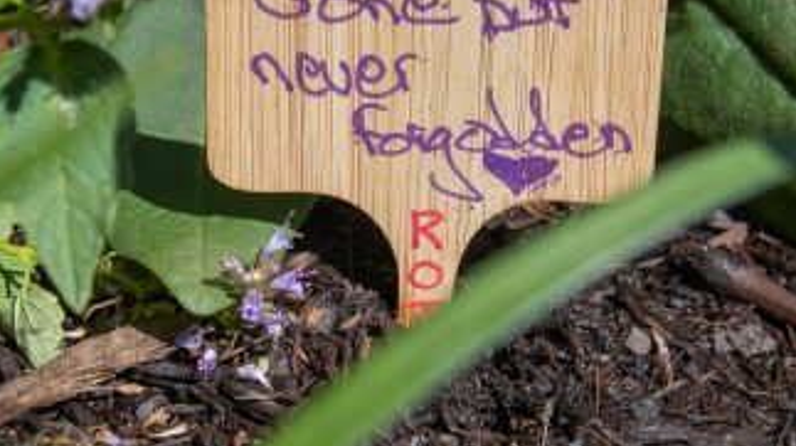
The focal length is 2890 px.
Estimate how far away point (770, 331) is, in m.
0.427
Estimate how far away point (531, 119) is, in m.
0.400
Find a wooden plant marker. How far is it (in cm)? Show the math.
Position in the image: (434, 82)
Opposite edges: (208, 72), (656, 87)
Apparent size = √((656 − 208)² + (87 − 72)²) = 448 px
Real size ≈ 6.2 cm
Distance from the camera = focal length × real size ÷ apparent size = 2890 × 6.2 ÷ 448 = 40.0 cm
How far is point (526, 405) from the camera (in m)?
0.409
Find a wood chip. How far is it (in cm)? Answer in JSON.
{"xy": [70, 375], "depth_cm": 40.9}
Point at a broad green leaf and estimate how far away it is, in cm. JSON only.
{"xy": [733, 23], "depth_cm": 42.4}
